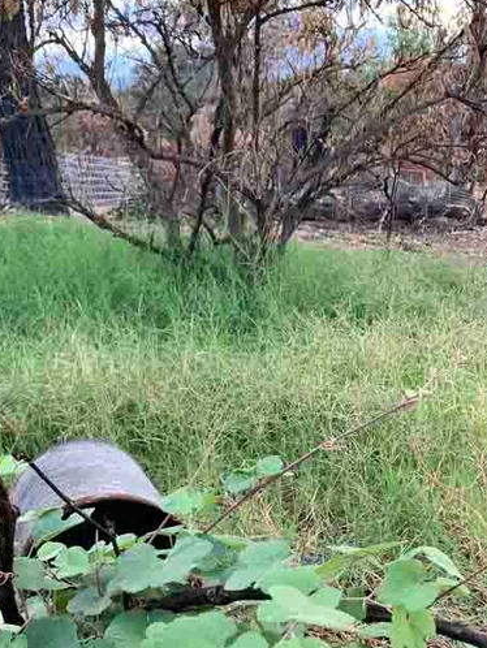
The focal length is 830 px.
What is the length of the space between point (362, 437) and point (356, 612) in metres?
1.73

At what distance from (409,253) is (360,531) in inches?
182

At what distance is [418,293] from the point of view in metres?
4.46

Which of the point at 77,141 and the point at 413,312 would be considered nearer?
the point at 413,312

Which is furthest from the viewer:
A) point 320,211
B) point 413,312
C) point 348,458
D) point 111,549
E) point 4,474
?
point 320,211

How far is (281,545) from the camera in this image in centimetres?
81

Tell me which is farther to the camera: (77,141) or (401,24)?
(77,141)

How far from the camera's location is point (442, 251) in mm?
7010

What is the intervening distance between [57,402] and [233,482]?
1.64m

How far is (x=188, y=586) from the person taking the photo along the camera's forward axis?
93 centimetres

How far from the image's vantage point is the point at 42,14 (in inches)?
191

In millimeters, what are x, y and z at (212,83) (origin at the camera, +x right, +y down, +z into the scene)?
(-193, -1456, 5221)

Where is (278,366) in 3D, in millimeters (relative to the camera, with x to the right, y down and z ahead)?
(122, 153, 2996)

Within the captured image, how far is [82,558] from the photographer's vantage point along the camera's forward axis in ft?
2.90

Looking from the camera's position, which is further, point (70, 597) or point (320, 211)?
point (320, 211)

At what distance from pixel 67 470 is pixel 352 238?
266 inches

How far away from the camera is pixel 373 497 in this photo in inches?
91.5

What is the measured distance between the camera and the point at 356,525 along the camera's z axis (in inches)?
86.5

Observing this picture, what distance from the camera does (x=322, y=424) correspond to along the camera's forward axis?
2.65 meters

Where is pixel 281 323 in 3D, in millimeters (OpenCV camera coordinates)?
(167, 0, 3713)

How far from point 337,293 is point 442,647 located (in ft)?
9.39

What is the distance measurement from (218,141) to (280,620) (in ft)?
14.7

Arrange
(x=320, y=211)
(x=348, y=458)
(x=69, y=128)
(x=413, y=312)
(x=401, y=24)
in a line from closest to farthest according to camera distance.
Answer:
(x=348, y=458)
(x=413, y=312)
(x=401, y=24)
(x=69, y=128)
(x=320, y=211)
